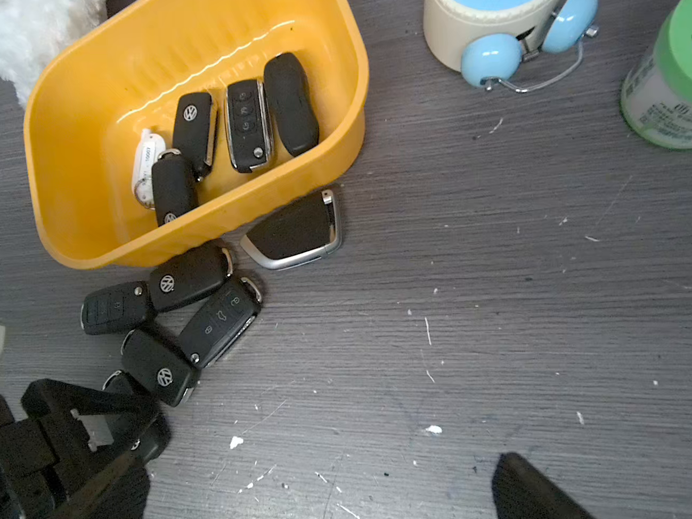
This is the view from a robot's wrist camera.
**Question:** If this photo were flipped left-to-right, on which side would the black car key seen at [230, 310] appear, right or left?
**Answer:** right

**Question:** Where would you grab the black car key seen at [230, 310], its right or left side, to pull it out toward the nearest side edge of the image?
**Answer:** left

